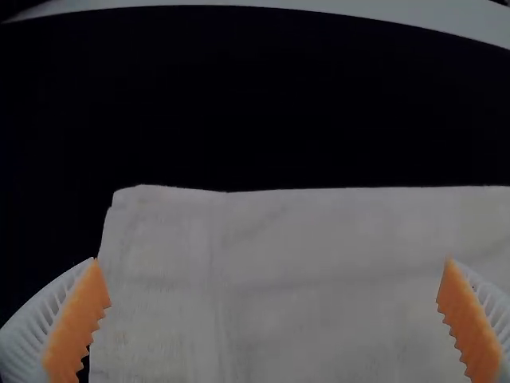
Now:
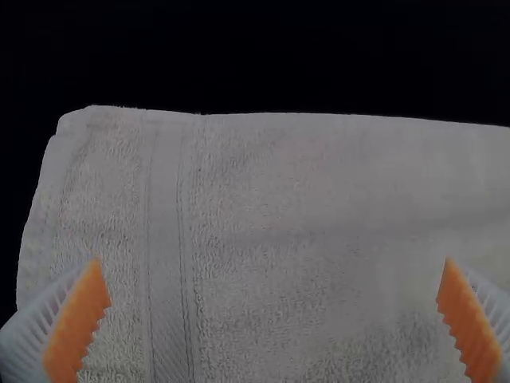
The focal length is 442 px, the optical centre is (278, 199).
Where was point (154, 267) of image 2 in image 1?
[196, 305]
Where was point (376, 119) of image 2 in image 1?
[367, 187]
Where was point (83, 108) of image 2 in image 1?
[133, 186]
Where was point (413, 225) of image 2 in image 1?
[397, 269]
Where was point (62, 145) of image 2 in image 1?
[118, 215]
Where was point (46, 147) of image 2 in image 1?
[105, 216]
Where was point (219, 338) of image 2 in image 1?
[245, 355]
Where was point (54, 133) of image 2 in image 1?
[110, 205]
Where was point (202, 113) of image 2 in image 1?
[227, 191]
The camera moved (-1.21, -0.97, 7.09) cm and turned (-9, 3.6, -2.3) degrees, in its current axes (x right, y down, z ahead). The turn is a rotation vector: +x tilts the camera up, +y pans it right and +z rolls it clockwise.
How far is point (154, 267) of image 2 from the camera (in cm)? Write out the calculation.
In image 1: (196, 305)
Lens distortion: too large to triangulate
Depth by eye ≈ 19.4 cm
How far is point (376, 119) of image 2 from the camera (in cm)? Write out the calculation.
In image 1: (367, 187)
Lens distortion: small
Corrected for the turn = (367, 187) rotated by (9, -3.6, 2.3) degrees = (341, 120)
Parallax in x = 341 - 376 = -35 px
Pixels from centre = 341 - 278 = 63 px
Depth = (focal length * move right - pixels from centre * move ahead) / parallax = (442 * (-1.21) - 63 * 7.09) / (-35) = (-534.82 - 446.67) / (-35) = -981.49 / (-35) = 28.0 cm
